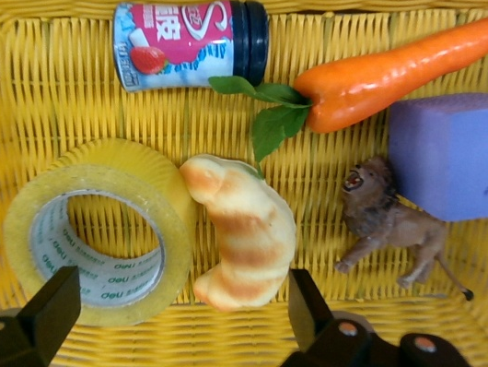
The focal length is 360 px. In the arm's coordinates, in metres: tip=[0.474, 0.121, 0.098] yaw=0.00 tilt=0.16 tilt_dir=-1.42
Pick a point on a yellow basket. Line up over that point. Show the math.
Yellow basket: pixel (17, 86)
Where the gripper would land: (189, 229)
Offset right in the image ≈ -0.111 m
Offset up in the image ≈ 0.079 m
Image right, in the arm's axes = (cos(yaw), sin(yaw)) = (cos(0.00), sin(0.00)) = (1.000, 0.000)
Image up, in the arm's axes = (-sin(yaw), cos(yaw)) = (0.000, 1.000)
Move = offset right × image right + offset up × image up = -0.111 × (1.000, 0.000) + 0.079 × (0.000, 1.000) = (-0.111, 0.079) m
Target = tip + move = (0.474, 0.121) + (-0.111, 0.079) = (0.363, 0.200) m
Distance to move = √((-0.111)² + 0.079²) = 0.136 m
Already lined up (within 0.02 m)? 0.136 ≥ 0.02, so no
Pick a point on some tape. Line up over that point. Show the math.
Tape: pixel (123, 292)
Where the gripper would land: (189, 229)
Offset right in the image ≈ -0.045 m
Offset up in the image ≈ -0.050 m
Image right, in the arm's axes = (cos(yaw), sin(yaw)) = (cos(0.00), sin(0.00)) = (1.000, 0.000)
Image up, in the arm's axes = (-sin(yaw), cos(yaw)) = (0.000, 1.000)
Move = offset right × image right + offset up × image up = -0.045 × (1.000, 0.000) + (-0.050) × (0.000, 1.000) = (-0.045, -0.050) m
Target = tip + move = (0.474, 0.121) + (-0.045, -0.050) = (0.429, 0.071) m
Distance to move = √((-0.045)² + (-0.050)²) = 0.067 m
Already lined up (within 0.02 m)? 0.067 ≥ 0.02, so no
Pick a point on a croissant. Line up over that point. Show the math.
Croissant: pixel (252, 219)
Where the gripper would land: (189, 229)
Offset right in the image ≈ 0.038 m
Offset up in the image ≈ 0.000 m
Image right, in the arm's axes = (cos(yaw), sin(yaw)) = (cos(0.00), sin(0.00)) = (1.000, 0.000)
Image up, in the arm's axes = (-sin(yaw), cos(yaw)) = (0.000, 1.000)
Move = offset right × image right + offset up × image up = 0.038 × (1.000, 0.000) + 0.000 × (0.000, 1.000) = (0.038, 0.000) m
Target = tip + move = (0.474, 0.121) + (0.038, 0.000) = (0.512, 0.121) m
Distance to move = √(0.038² + 0.000²) = 0.038 m
Already lined up (within 0.02 m)? 0.038 ≥ 0.02, so no
